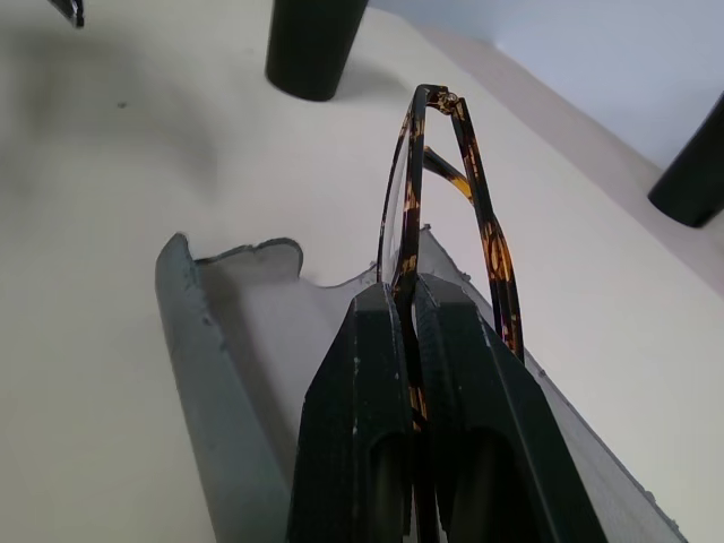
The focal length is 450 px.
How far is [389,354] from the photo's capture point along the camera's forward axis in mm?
66

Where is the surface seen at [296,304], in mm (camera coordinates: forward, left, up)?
(191, 25, -15)

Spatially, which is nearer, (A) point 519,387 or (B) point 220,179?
(A) point 519,387

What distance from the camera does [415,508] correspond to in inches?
2.60

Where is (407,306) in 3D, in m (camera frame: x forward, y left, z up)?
(0.085, -0.010, -0.007)

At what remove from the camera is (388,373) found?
63 mm

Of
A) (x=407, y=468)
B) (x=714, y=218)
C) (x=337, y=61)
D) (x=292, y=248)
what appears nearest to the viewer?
(x=407, y=468)

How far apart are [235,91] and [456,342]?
32.1cm

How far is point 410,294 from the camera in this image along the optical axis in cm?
8.6

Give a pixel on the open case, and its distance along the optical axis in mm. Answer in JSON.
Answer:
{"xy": [243, 324], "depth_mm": 173}

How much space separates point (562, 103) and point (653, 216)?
0.954 feet

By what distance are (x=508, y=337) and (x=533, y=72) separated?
0.744 m

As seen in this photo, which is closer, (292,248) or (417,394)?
(417,394)

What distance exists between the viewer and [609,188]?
448 mm

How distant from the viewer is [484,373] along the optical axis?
0.063 metres

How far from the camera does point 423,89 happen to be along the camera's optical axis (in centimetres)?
11.0

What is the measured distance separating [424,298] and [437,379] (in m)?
0.018

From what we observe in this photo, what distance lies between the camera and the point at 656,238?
39.4 centimetres
